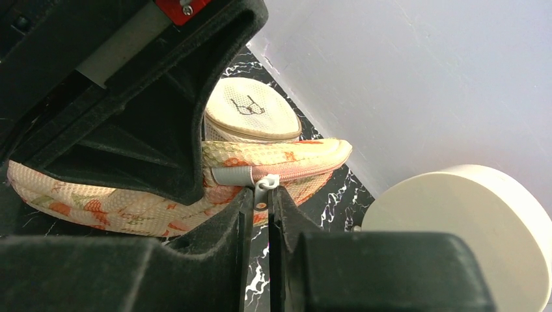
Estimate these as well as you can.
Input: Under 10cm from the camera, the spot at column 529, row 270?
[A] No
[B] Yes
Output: A
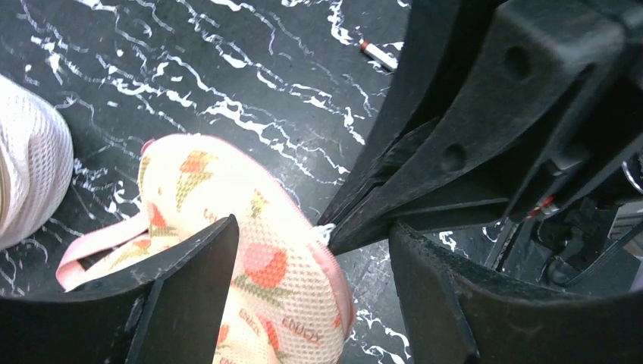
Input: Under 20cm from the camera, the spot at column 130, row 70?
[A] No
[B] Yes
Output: A
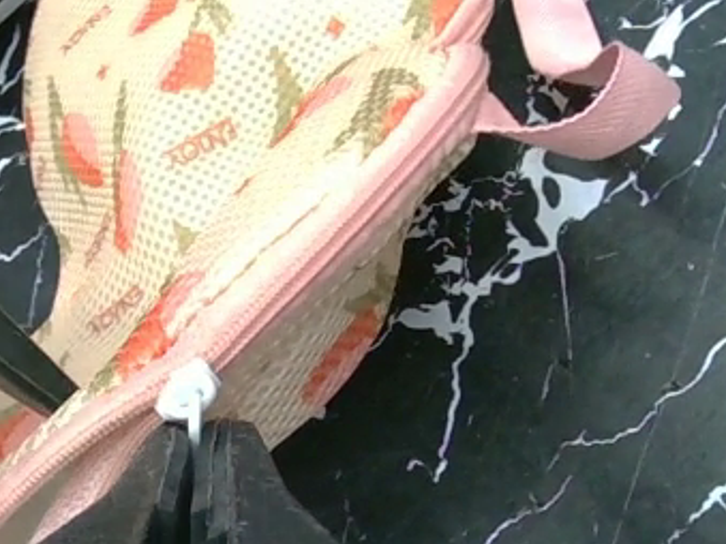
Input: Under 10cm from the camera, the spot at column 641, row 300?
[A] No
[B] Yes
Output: A
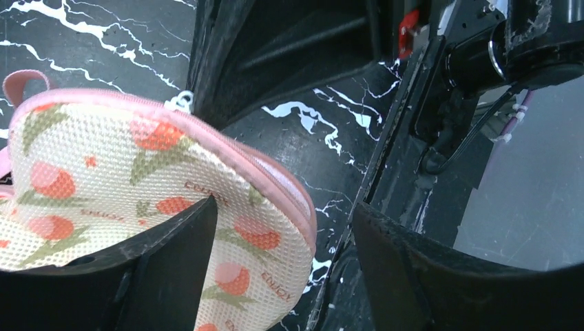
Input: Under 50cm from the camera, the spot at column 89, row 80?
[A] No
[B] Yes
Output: B
